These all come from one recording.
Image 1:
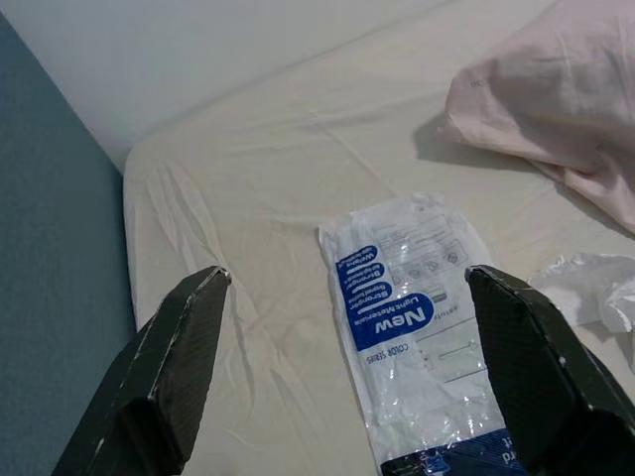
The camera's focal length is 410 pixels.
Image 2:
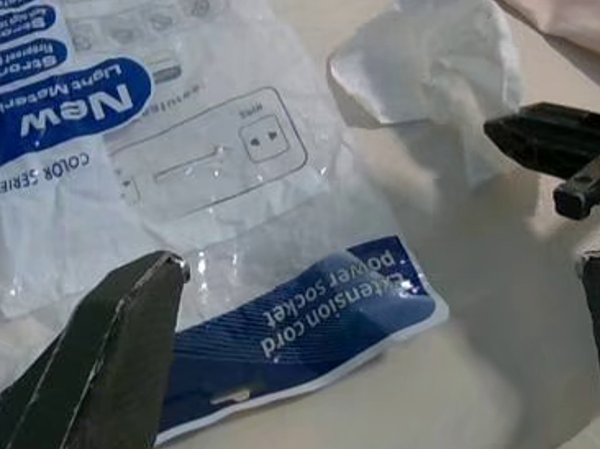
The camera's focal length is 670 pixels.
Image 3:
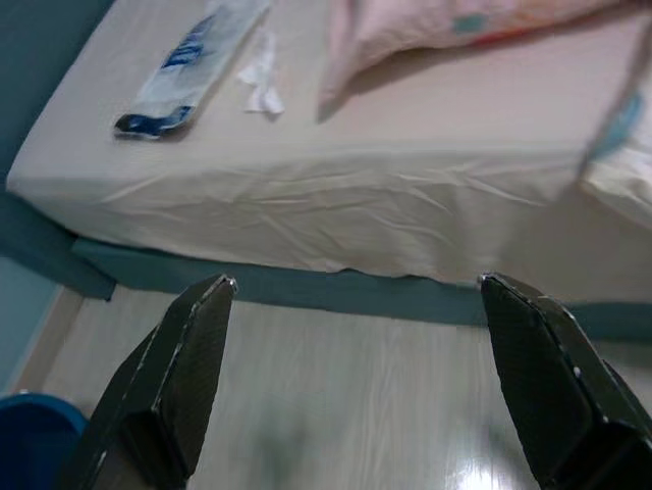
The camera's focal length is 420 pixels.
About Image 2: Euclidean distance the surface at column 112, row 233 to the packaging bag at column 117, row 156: 0.040 m
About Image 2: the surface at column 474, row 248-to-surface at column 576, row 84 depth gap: 0.061 m
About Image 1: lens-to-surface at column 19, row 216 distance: 0.400 m
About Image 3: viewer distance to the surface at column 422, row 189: 0.454 m
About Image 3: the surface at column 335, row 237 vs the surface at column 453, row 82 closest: the surface at column 453, row 82
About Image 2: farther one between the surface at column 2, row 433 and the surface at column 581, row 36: the surface at column 581, row 36
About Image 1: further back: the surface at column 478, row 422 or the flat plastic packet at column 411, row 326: the flat plastic packet at column 411, row 326
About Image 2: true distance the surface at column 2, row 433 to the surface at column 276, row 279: 0.217 m
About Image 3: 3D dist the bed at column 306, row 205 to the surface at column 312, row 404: 0.434 m
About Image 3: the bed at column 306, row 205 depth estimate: 0.517 m
